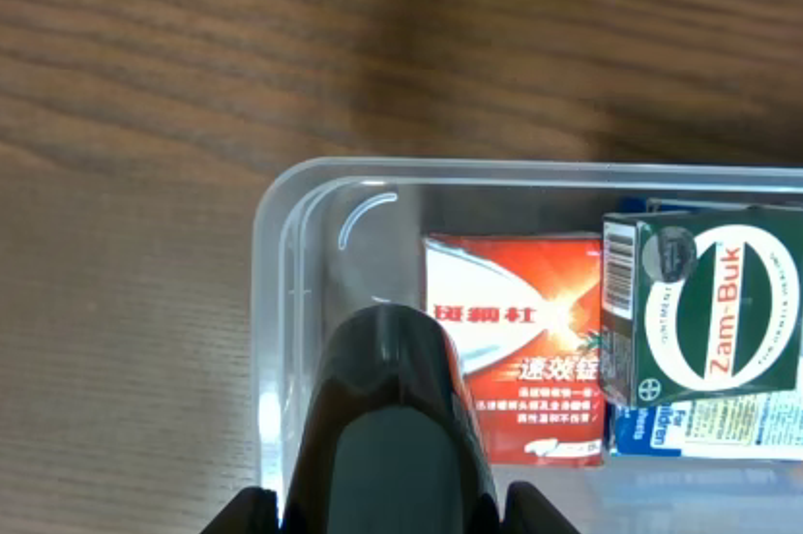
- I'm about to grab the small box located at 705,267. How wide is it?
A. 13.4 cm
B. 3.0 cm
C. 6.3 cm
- C.
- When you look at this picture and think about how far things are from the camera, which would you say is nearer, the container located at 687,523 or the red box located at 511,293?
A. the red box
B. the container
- A.
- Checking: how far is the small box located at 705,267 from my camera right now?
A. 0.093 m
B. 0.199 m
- B.
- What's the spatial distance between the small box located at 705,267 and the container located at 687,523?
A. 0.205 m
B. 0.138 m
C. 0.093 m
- B.
